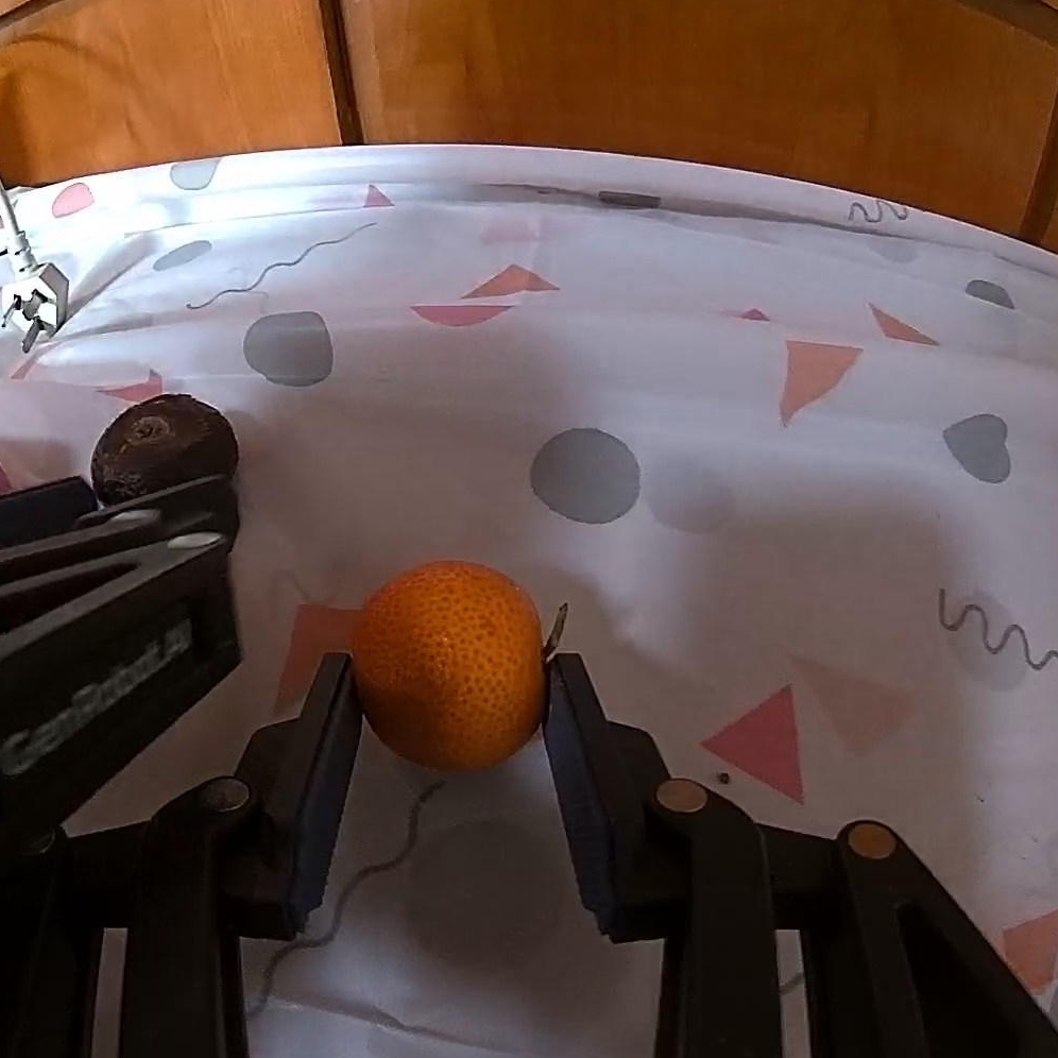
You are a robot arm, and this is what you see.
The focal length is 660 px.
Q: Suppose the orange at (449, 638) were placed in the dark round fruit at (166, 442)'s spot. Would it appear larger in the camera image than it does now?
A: no
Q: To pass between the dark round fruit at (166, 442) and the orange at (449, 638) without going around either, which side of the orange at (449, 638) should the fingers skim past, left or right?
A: left
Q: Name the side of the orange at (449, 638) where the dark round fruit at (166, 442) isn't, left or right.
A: right
